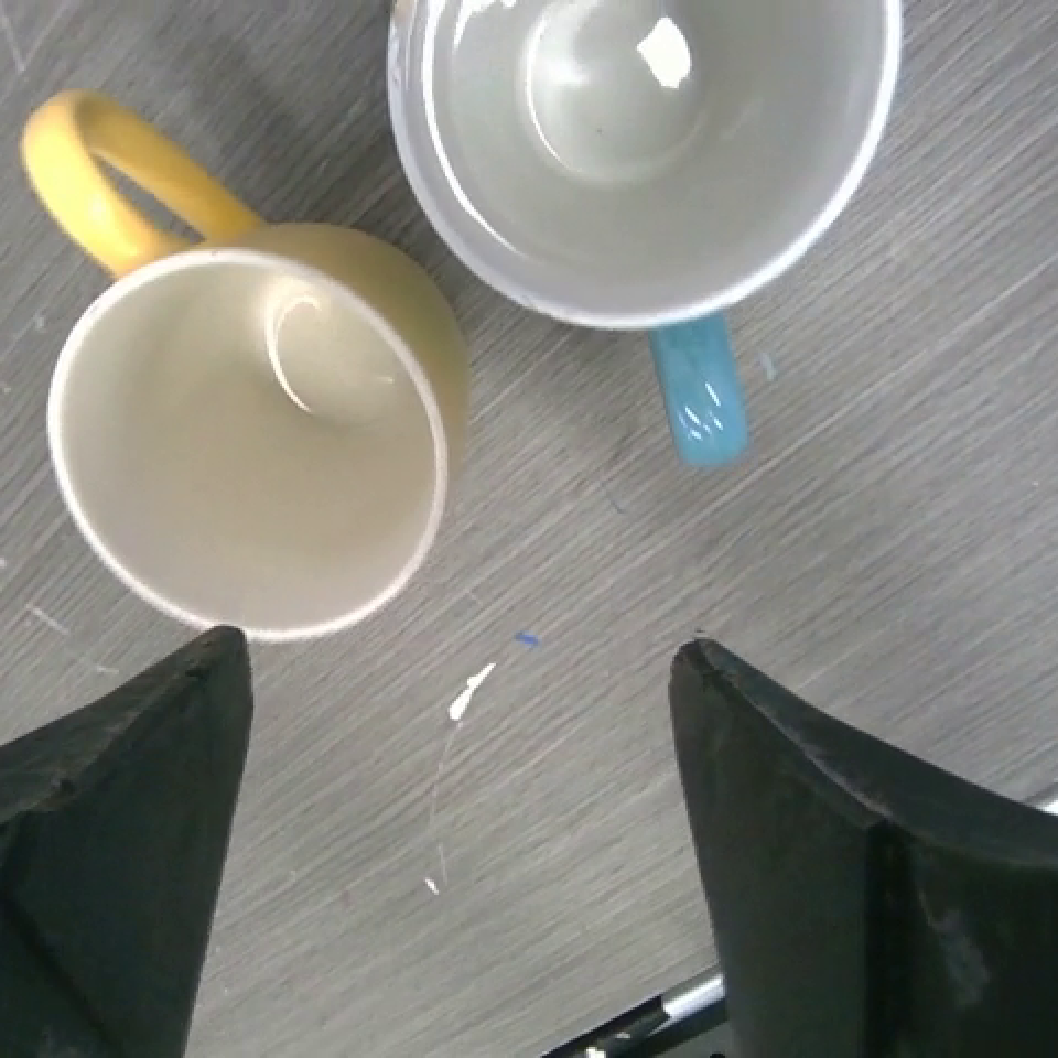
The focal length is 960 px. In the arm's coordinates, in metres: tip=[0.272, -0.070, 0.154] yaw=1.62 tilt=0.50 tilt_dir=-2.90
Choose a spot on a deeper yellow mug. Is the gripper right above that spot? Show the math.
Deeper yellow mug: at (258, 395)
Going straight down, the gripper lands at: (519, 419)
Error right in the image ≈ -0.075 m
Error up in the image ≈ 0.008 m
Image right, in the arm's axes = (cos(yaw), sin(yaw)) = (cos(1.62), sin(1.62)) = (-0.049, 0.999)
Image up, in the arm's axes = (-sin(yaw), cos(yaw)) = (-0.999, -0.049)
Move = error right · image right + error up · image up = -0.075 · (-0.049, 0.999) + 0.008 · (-0.999, -0.049) = (-0.004, -0.075) m
Target = tip + move = (0.272, -0.070) + (-0.004, -0.075) = (0.268, -0.145) m
Length of the move = √((-0.004)² + (-0.075)²) = 0.075 m
Lined up (within 0.02 m)? 0.075 ≥ 0.02, so no
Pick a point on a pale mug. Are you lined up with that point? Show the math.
Pale mug: at (635, 137)
Going straight down, the gripper lands at: (519, 419)
Error right in the image ≈ 0.030 m
Error up in the image ≈ 0.077 m
Image right, in the arm's axes = (cos(yaw), sin(yaw)) = (cos(1.62), sin(1.62)) = (-0.049, 0.999)
Image up, in the arm's axes = (-sin(yaw), cos(yaw)) = (-0.999, -0.049)
Move = error right · image right + error up · image up = 0.030 · (-0.049, 0.999) + 0.077 · (-0.999, -0.049) = (-0.078, 0.026) m
Target = tip + move = (0.272, -0.070) + (-0.078, 0.026) = (0.194, -0.044) m
Length of the move = √((-0.078)² + 0.026²) = 0.082 m
Lined up (within 0.02 m)? 0.082 ≥ 0.02, so no
